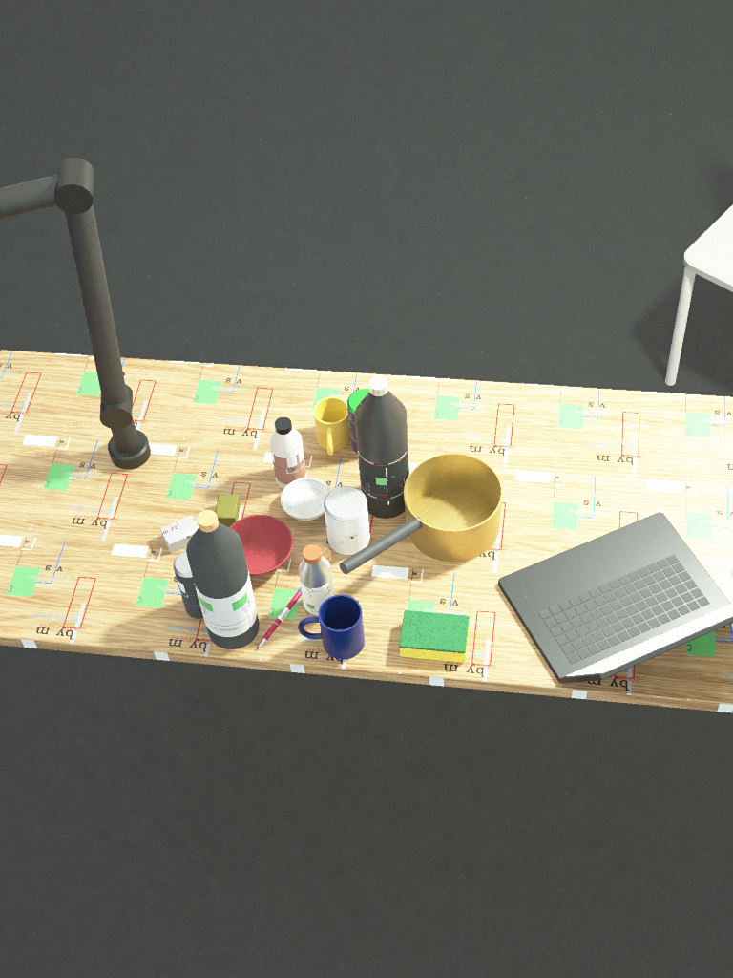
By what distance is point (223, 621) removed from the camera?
2.236 metres

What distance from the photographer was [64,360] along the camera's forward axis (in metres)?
2.735

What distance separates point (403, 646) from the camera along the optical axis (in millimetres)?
2252

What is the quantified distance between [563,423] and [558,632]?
1.525 feet

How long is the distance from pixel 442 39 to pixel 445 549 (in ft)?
9.773

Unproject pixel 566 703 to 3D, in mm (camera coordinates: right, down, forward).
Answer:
(466, 499, 3208)

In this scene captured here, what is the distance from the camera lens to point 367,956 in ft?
9.424

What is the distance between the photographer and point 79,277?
2200 mm

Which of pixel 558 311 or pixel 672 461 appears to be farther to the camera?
pixel 558 311

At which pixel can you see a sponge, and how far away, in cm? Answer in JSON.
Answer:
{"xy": [434, 636], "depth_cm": 225.9}

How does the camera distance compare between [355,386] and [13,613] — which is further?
[355,386]

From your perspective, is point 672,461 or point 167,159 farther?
point 167,159

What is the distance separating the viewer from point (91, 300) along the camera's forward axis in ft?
7.319

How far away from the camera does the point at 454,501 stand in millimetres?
2465

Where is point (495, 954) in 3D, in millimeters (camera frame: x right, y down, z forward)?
(269, 966, 2861)

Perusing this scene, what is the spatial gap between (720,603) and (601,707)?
95.6 centimetres

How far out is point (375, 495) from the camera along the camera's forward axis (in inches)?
94.73

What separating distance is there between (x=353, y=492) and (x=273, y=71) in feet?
9.264
